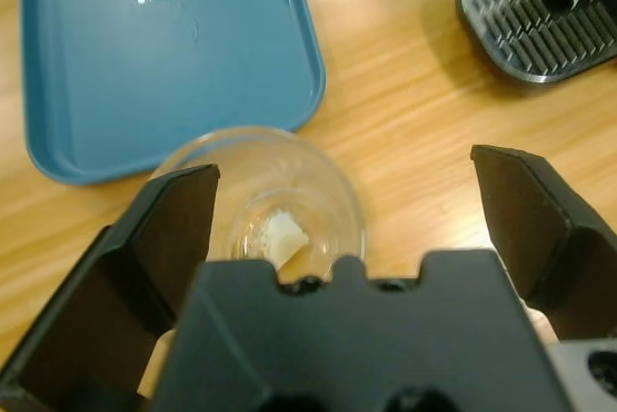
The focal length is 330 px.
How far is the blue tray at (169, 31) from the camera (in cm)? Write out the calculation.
Real size ≈ 17.8 cm
Edge pixels: (23, 42), (316, 42)
Apparent size = 316 − 23 = 293 px
Depth = focal length × real size / apparent size = 330 × 17.8 / 293 = 20.0 cm
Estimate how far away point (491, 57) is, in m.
0.17
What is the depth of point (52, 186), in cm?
18.6
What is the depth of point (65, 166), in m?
0.19
